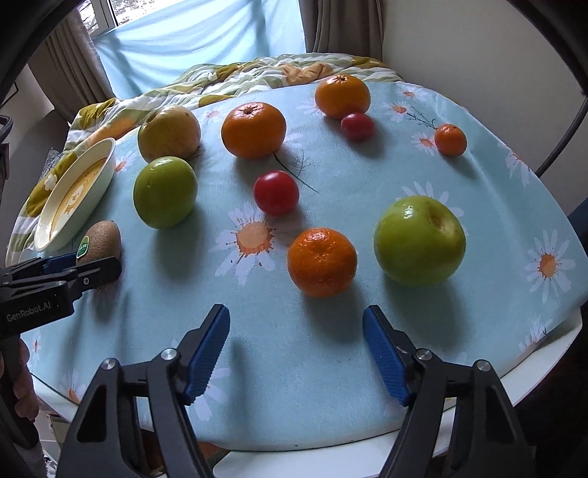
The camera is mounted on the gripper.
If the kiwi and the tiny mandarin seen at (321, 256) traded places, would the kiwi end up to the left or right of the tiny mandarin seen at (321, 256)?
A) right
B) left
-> A
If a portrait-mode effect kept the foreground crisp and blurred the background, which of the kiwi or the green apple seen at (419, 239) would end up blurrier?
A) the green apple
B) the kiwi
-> B
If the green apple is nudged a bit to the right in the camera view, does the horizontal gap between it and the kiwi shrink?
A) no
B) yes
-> A
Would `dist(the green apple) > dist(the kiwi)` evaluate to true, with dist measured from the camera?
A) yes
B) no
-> B
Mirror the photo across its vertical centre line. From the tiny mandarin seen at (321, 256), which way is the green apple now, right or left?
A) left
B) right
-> A
